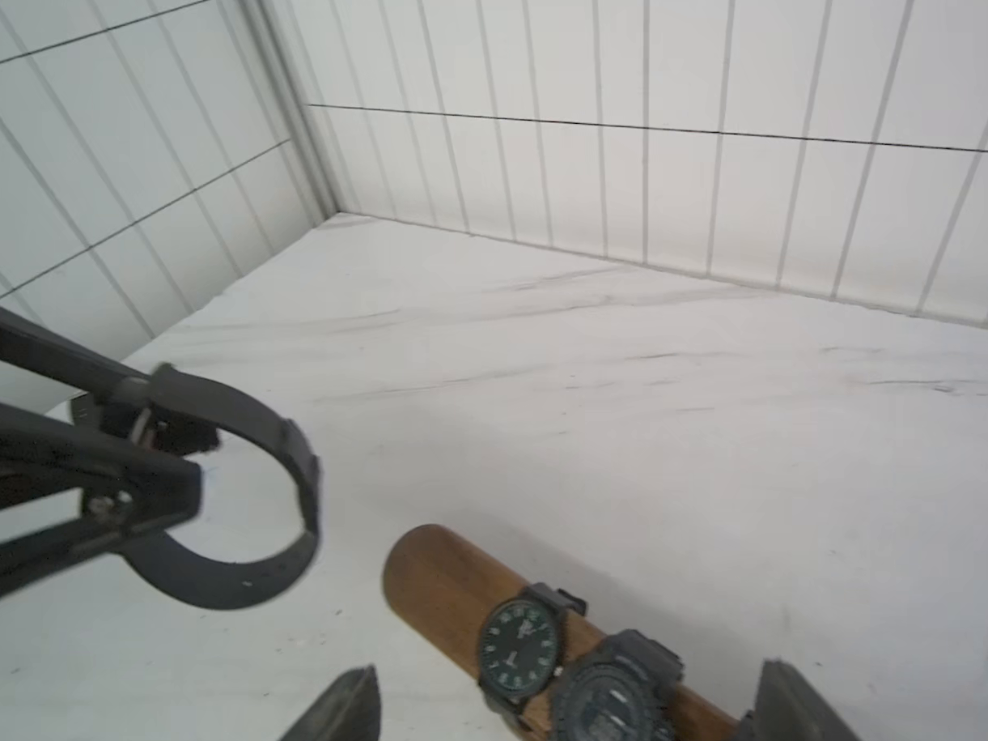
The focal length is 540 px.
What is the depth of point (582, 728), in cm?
22.5
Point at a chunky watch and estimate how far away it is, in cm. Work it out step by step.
Pixel: (523, 629)
Edges: (481, 630), (558, 668)
Size in the image = √((558 − 481)² + (668 − 630)²) = 86 px
Physical size ≈ 4.2 cm
Distance = focal length × physical size ÷ size in the image = 540 × 4.2 ÷ 86 = 26.4 cm
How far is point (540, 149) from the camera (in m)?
0.63
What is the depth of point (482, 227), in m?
0.74
